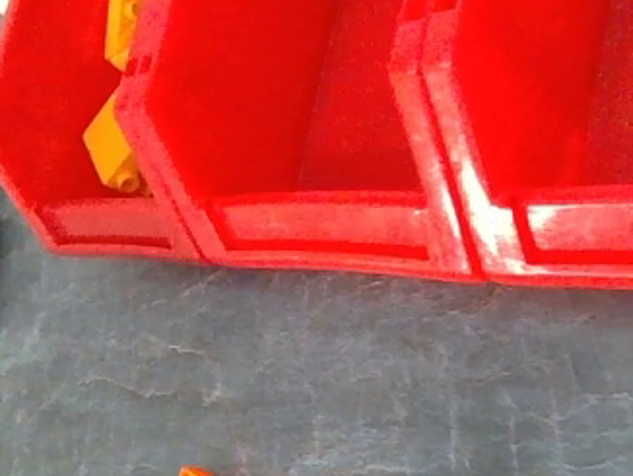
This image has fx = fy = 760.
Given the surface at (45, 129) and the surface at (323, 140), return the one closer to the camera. the surface at (323, 140)
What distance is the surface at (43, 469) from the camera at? 0.380 meters
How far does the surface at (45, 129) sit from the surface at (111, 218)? 0.066 meters
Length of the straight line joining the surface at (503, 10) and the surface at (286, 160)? 0.132 meters
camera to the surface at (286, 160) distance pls 0.311 meters
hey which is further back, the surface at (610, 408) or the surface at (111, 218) the surface at (111, 218)
